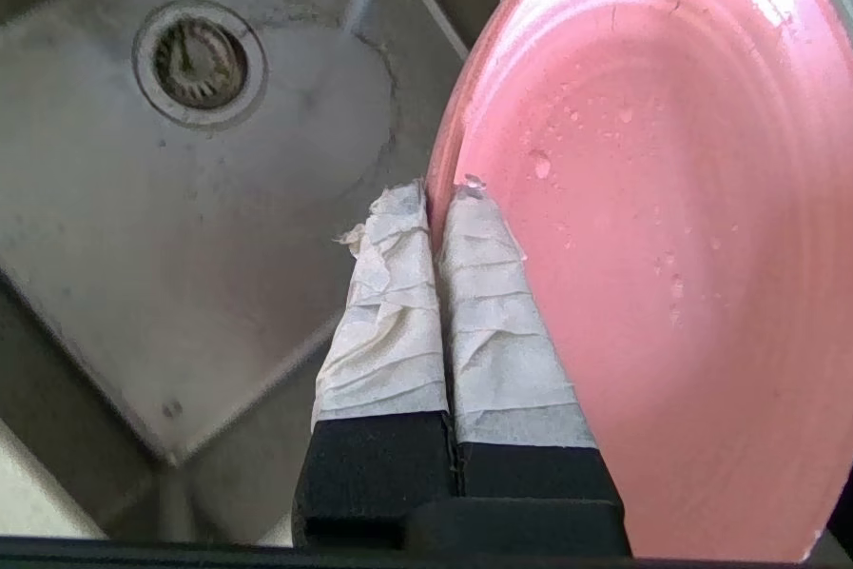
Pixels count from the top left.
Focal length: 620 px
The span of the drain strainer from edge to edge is 11.7 centimetres.
